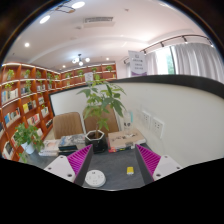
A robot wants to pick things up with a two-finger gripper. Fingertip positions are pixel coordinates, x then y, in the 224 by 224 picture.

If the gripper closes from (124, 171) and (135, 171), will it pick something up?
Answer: Yes

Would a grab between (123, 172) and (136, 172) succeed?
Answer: Yes

